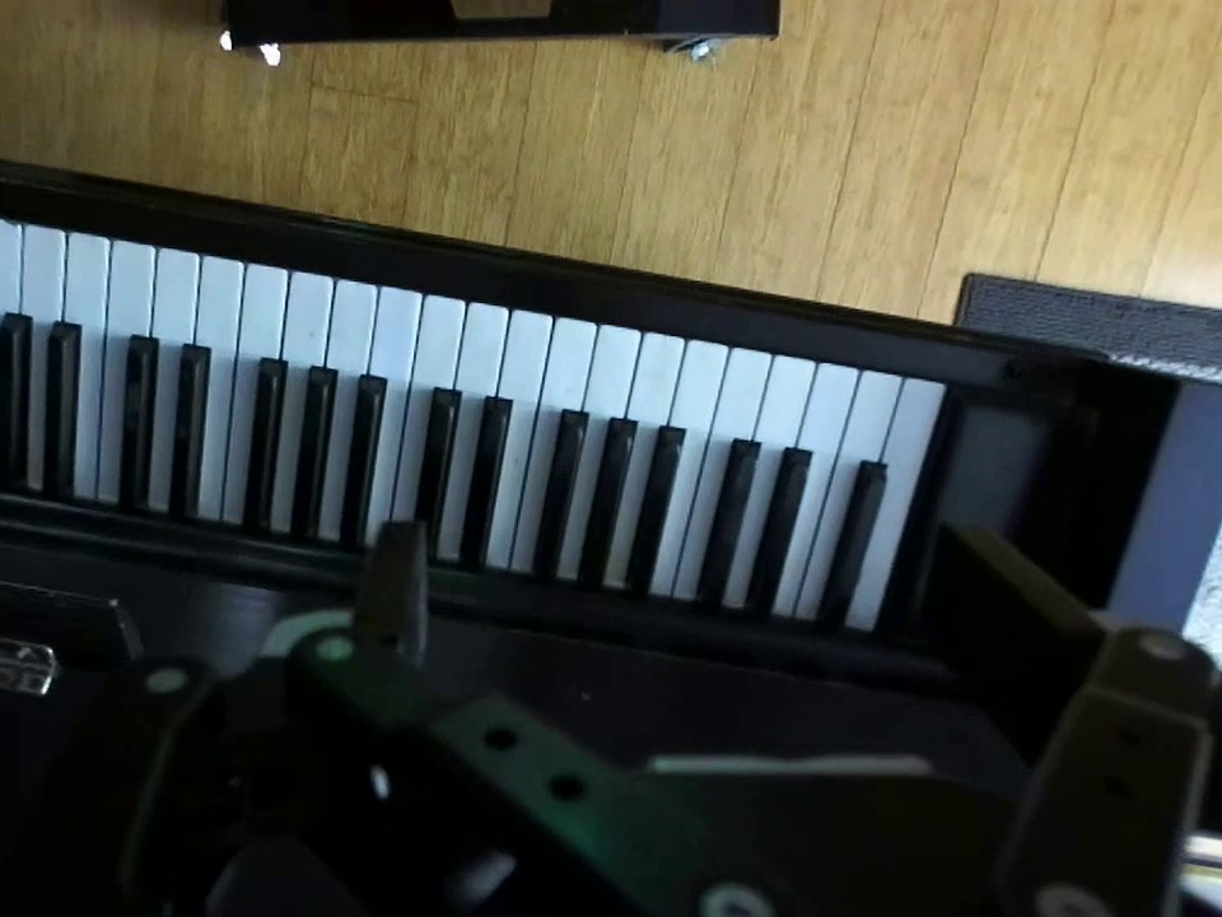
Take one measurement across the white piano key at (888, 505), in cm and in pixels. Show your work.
True span ~ 14.2 cm
Endpoints: (853, 626), (925, 381)
Span in the image = sqrt((925 - 853)**2 + (626 - 381)**2) = 255 px
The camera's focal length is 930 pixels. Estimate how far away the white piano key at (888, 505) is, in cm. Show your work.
Depth = focal length * true span / span in the image = 930 * 14.2 / 255 = 51.8 cm
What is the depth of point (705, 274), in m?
1.203
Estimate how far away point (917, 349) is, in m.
0.496
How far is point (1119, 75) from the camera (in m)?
1.136
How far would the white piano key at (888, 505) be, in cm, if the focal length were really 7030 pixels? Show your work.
Depth = focal length * true span / span in the image = 7030 * 14.2 / 255 = 391.5 cm
